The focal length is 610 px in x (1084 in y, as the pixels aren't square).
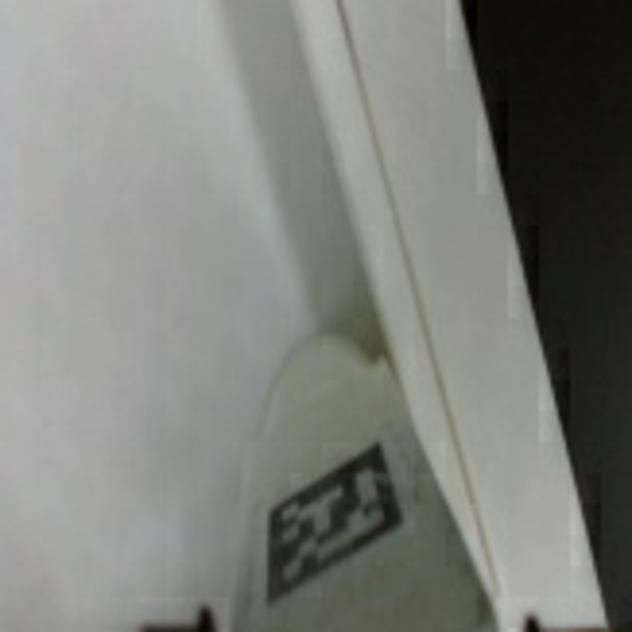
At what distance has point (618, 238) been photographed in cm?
15.3

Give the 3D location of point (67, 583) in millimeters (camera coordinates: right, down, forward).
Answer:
(-61, 37, 151)

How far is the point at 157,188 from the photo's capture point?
142 mm

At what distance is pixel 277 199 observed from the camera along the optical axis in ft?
0.47

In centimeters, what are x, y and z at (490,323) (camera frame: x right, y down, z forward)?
(3.6, 0.1, 12.5)

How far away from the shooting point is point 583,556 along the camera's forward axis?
132 millimetres

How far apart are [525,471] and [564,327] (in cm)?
3.6

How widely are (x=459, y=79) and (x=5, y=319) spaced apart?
0.11m

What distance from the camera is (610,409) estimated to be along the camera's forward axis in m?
0.16

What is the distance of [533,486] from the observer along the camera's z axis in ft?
0.42

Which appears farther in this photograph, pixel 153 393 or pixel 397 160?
pixel 153 393

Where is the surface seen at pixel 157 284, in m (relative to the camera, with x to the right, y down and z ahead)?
(-0.037, -0.004, 0.145)

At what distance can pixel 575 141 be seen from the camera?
0.492 feet

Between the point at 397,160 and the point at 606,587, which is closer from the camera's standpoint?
the point at 397,160

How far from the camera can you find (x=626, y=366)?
157 mm

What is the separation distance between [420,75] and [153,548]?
0.09 m

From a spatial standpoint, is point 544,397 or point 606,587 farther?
point 606,587

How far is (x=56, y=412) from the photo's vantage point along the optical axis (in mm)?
147

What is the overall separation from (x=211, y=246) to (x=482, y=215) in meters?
0.06

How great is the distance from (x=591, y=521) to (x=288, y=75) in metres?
0.10

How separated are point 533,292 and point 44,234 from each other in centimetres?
11.7
